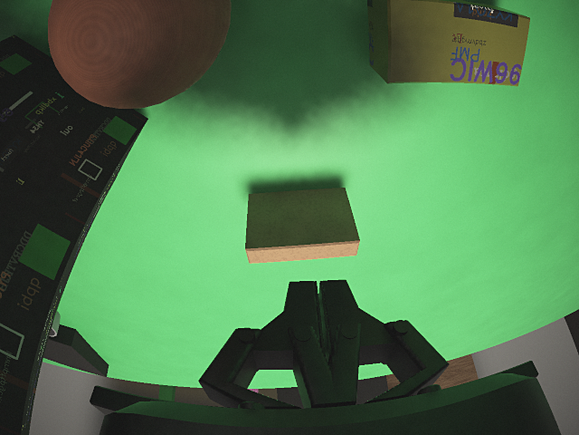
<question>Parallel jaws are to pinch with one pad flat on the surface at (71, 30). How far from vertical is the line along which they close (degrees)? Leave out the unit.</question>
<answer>12</answer>
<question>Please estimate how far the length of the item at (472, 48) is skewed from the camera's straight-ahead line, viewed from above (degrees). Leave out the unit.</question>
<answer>85</answer>
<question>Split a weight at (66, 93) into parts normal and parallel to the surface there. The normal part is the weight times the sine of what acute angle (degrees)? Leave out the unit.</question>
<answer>0</answer>
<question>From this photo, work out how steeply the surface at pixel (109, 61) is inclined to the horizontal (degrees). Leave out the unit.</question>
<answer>11</answer>
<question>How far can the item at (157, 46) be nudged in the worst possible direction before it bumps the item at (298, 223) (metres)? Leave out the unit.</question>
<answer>0.073</answer>
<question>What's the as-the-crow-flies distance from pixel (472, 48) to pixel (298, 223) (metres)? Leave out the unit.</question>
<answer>0.109</answer>
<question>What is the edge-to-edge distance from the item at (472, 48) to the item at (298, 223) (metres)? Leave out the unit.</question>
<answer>0.068</answer>
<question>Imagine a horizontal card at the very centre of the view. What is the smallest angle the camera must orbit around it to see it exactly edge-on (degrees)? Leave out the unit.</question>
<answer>43</answer>
